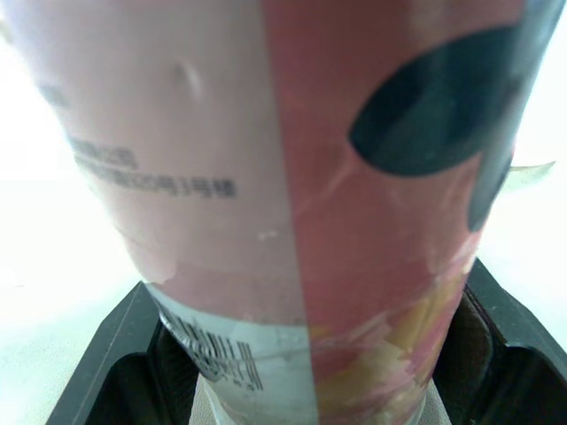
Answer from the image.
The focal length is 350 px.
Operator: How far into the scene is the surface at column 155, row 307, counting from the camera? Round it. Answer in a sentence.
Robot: It's roughly 7 cm from the lens.
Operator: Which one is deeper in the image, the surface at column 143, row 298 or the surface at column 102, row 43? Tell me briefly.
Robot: The surface at column 143, row 298, by depth.
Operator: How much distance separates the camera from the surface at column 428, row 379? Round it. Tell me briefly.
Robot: Around 7 cm.
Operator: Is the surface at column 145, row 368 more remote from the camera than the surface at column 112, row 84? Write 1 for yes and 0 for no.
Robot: 1
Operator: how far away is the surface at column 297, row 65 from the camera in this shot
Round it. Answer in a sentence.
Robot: I'd say 4 cm.
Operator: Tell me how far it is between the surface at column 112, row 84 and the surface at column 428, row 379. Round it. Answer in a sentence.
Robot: That's roughly 7 cm.
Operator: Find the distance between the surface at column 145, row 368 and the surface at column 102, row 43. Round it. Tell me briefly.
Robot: Around 5 cm, point to point.
